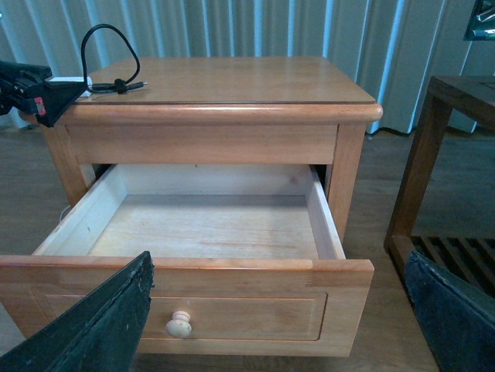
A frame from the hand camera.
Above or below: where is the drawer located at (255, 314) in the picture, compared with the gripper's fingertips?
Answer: below
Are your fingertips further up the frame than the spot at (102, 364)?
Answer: yes
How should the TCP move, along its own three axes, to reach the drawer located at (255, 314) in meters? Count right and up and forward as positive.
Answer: (-0.001, -0.197, 0.132)
